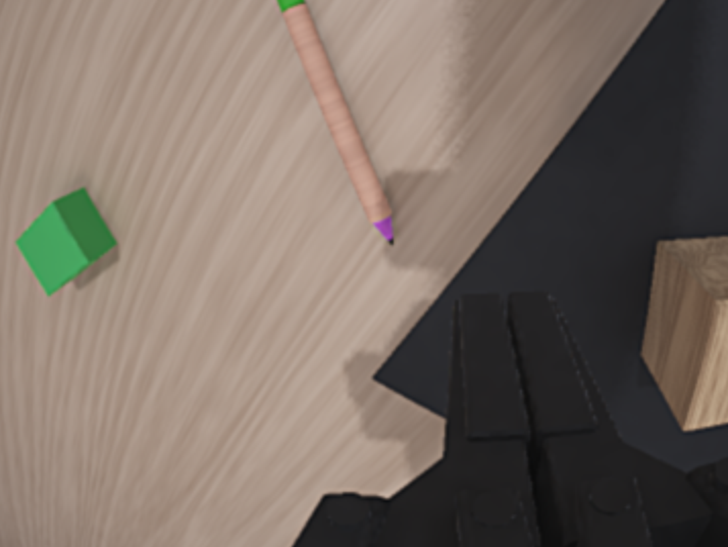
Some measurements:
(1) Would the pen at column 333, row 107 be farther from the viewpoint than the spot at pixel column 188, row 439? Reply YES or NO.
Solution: NO
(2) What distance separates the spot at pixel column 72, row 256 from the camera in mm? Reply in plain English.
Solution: Its depth is about 188 millimetres.
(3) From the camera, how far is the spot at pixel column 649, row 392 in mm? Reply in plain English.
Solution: Roughly 194 millimetres from the viewpoint.
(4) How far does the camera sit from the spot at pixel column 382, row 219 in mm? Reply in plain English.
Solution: I'd estimate 172 millimetres.
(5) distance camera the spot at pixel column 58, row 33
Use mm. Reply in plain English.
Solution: 172 millimetres, roughly.
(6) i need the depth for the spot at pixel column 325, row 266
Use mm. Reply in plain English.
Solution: 194 millimetres or so.
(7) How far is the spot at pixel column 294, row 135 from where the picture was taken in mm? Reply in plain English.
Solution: The camera is 173 millimetres from the spot at pixel column 294, row 135.
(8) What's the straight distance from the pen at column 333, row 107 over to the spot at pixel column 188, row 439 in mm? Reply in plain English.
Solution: The distance is about 204 millimetres.
